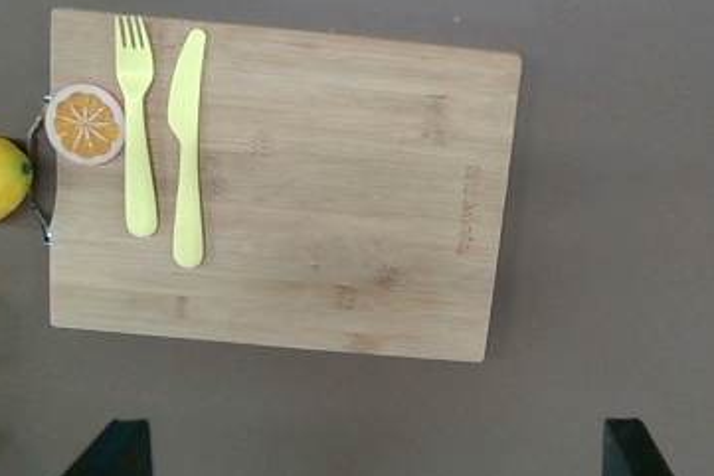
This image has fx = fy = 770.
distance from the orange at column 86, row 117 to the cutting board at column 357, row 149: 19.2 centimetres
the orange at column 86, row 117 width, estimated: 5.6 centimetres
the cutting board at column 357, row 149 breadth: 32.3 centimetres
